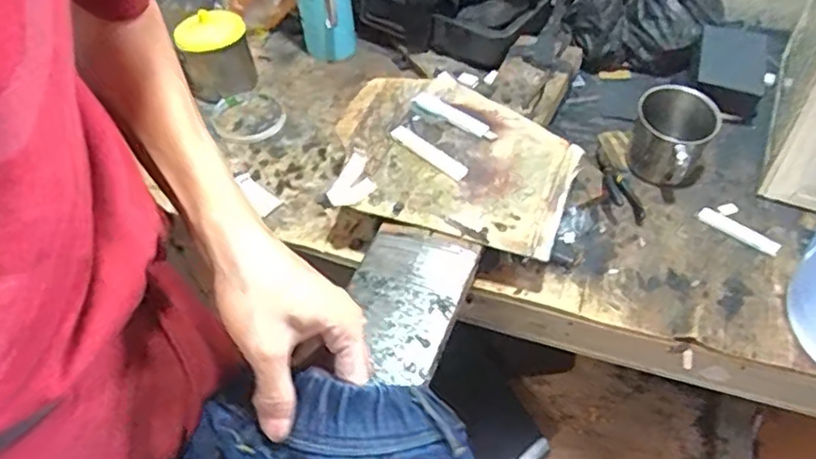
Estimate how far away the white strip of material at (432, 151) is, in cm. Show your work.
Edge pixels: (393, 129), (465, 177)
Physical size ~ 8.3 cm
Apparent size = sqrt((465 - 393)**2 + (177 - 129)**2) = 87 px
Focal length ~ 650 px
Depth = focal length * physical size / apparent size = 650 * 8.3 / 87 = 62.0 cm
